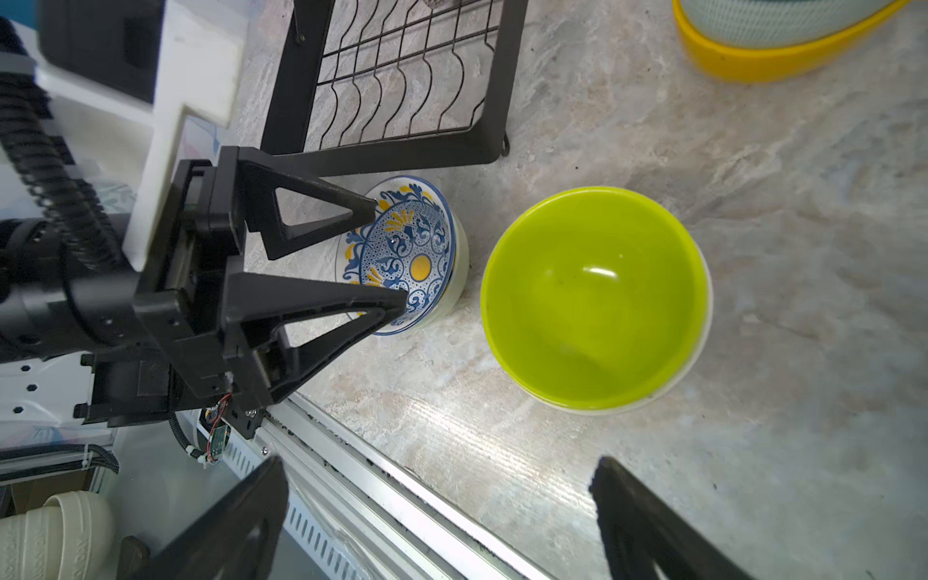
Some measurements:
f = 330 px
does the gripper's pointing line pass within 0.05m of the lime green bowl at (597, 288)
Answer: no
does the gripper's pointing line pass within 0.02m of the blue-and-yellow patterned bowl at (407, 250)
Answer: no
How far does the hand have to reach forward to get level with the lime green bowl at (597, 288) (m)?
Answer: 0.136m
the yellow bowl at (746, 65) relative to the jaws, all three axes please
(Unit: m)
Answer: right: 0.174m, up: 0.112m and forward: 0.161m
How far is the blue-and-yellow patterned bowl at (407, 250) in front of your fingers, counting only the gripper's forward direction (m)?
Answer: 0.231m
